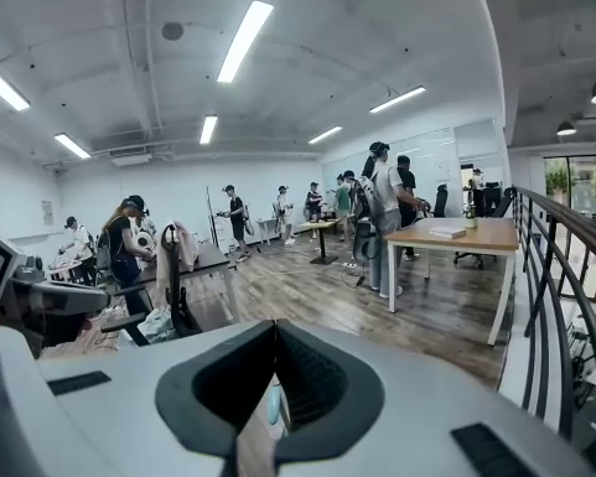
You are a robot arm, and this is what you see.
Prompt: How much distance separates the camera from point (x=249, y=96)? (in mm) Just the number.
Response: 3487

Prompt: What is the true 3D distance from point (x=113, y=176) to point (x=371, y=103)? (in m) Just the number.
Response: 7.283

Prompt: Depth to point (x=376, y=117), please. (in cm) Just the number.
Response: 458.0

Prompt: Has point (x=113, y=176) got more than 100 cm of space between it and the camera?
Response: Yep

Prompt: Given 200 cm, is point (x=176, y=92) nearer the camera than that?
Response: Nope

